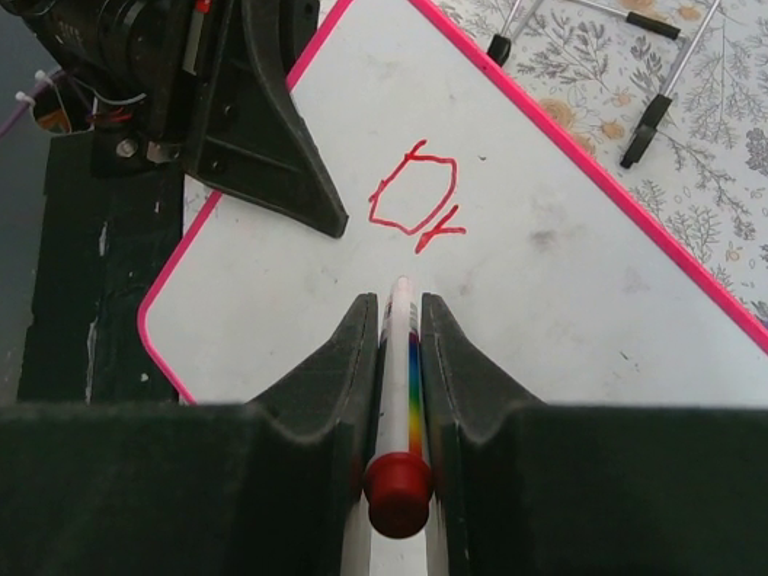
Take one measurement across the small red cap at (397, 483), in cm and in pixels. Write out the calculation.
Physical span ≈ 1.2 cm
Opposite edges: (397, 453), (397, 537)
Apparent span = 537 - 453 = 84 px
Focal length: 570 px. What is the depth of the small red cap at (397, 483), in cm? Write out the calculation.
Depth = focal length × physical span / apparent span = 570 × 1.2 / 84 = 8.1 cm
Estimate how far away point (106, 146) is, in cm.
52.1
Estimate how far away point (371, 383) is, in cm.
10.0
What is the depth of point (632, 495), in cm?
3.1
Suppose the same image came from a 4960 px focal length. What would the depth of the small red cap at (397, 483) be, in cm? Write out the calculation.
Depth = focal length × physical span / apparent span = 4960 × 1.2 / 84 = 70.9 cm
